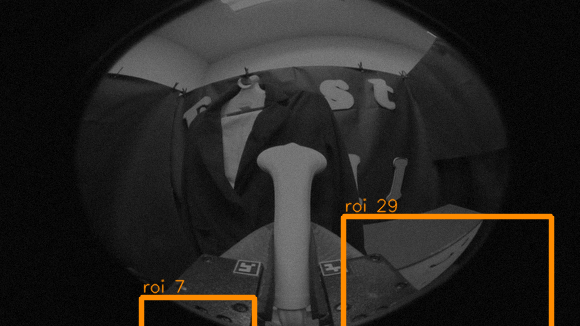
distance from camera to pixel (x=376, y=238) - 13.0 in
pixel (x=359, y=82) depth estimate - 27.9 in
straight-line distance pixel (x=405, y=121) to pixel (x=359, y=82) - 15.9 in
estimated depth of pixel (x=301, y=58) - 31.3 in
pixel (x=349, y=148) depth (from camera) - 27.4 in
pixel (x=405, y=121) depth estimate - 25.8 in
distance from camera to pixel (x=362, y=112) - 27.5 in
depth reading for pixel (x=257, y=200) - 10.7 in
